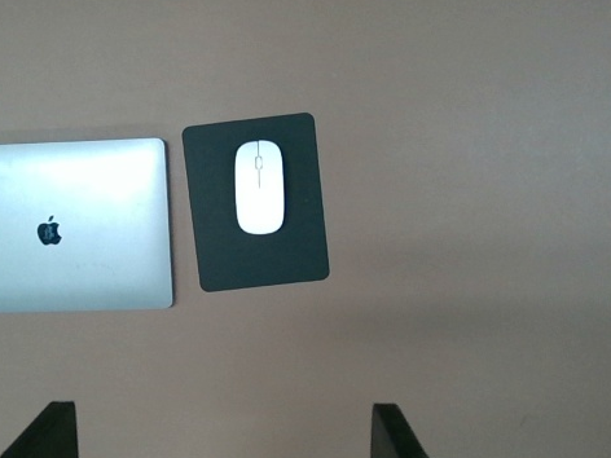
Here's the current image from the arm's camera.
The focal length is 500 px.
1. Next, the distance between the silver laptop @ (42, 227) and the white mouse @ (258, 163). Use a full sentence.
Going straight from the silver laptop @ (42, 227) to the white mouse @ (258, 163) covers 282 millimetres.
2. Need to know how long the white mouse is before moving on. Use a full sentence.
The maximum extent of the white mouse is roughly 112 millimetres.
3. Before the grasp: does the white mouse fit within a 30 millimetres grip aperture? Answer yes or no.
no
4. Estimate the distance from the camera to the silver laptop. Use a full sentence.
The camera sees the silver laptop at a depth of 627 millimetres.
